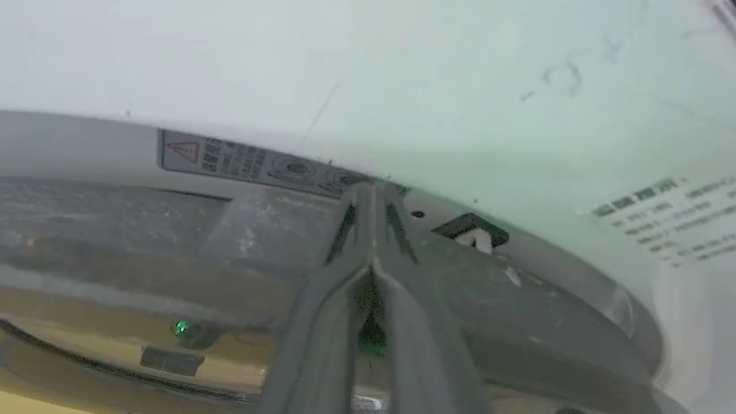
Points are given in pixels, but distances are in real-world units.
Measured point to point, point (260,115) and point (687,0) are 7.9 centimeters apart.
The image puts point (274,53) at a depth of 7.9 centimeters.
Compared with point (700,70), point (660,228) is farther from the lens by 4.2 centimeters.
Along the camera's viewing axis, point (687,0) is 6.4 centimeters out.
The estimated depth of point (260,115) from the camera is 9.4 centimeters.
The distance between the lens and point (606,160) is 9.6 centimeters.
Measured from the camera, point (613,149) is 9.2 centimeters away.
